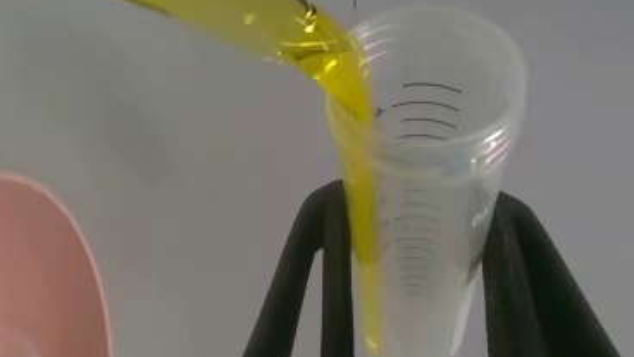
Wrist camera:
(1) The point at (133, 292) to the point at (223, 263), how far, in inches? Just the number.
Solution: 2.0
(2) The point at (319, 228) or the point at (307, 92): which one is farther away from the camera?
Solution: point at (307, 92)
(3) depth of the point at (548, 26)
Give it in inches. Just the number.
Solution: 11.2
(4) Estimate the distance that separates the point at (319, 228) and the point at (261, 285). Give it in inches. Just the number.
Solution: 7.8
(5) What distance is the point at (223, 263) from the camera at, in inches? Just the number.
Solution: 11.8
(6) Camera distance of the point at (19, 164), in inches? Just the number.
Solution: 11.5
(7) Say the depth of the point at (261, 285). Give it in inches. Just the number.
Solution: 11.9
